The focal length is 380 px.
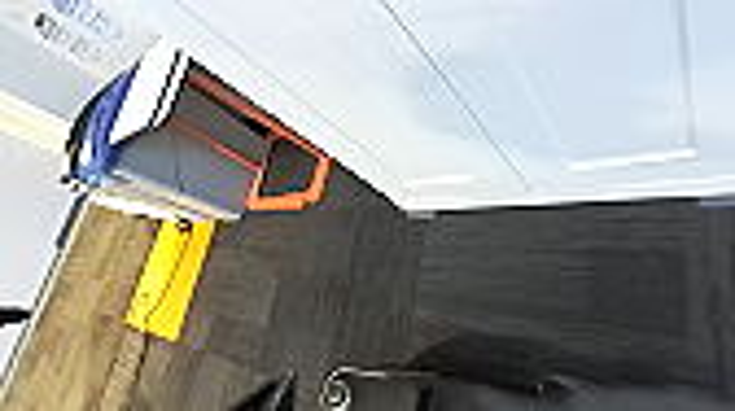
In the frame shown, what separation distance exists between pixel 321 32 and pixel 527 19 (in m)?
0.289

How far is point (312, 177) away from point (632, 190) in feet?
3.508

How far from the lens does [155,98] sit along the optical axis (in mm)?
1182

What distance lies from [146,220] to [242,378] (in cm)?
160.3

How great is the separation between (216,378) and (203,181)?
79.5 cm

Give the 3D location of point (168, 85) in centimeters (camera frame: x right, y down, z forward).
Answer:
(-58.0, -38.1, 117.2)

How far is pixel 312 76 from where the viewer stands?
0.693 m

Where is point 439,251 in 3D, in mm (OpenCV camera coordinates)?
(239, 123, 1102)

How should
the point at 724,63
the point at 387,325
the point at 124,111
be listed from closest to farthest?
the point at 724,63 → the point at 387,325 → the point at 124,111

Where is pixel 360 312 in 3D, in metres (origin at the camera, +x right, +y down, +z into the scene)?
(0.013, 0.323, 1.190)

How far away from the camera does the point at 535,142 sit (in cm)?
73.2

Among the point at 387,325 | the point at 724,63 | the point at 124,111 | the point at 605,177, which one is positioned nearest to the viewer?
the point at 724,63

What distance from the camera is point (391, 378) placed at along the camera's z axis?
77.0cm

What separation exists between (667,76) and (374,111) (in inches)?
18.02

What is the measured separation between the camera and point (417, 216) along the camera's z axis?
1.197m

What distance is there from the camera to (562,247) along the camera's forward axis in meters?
0.903

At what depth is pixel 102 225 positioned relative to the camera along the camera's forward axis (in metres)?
3.099

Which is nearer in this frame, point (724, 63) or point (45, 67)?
point (724, 63)

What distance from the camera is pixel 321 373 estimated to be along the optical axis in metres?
1.194

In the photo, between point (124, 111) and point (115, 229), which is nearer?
point (124, 111)

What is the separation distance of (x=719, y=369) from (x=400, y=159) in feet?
2.352

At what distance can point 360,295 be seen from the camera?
1216 mm

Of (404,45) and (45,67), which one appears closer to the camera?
(404,45)
